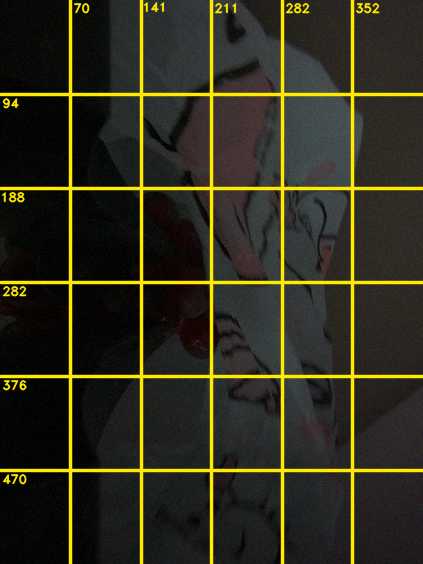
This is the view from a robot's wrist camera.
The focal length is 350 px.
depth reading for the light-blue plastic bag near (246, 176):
0.133 m.
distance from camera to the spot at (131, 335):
0.101 m.
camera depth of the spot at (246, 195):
0.131 m.
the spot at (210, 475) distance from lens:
0.158 m.
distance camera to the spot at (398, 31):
0.261 m.
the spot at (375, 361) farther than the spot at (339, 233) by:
0.116 m.
